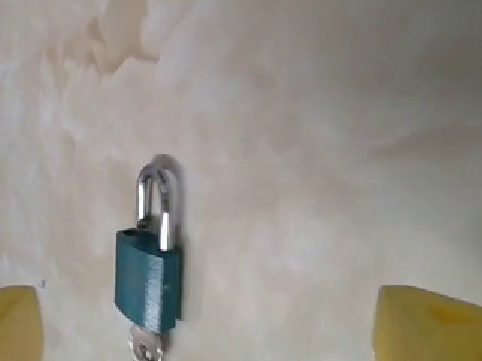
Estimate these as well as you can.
Moving straight along its axis, the tool tip reaches the level of the padlock located at [146, 251] after 0.068 m.
To grasp the padlock located at [146, 251], the jaws have to slide left.
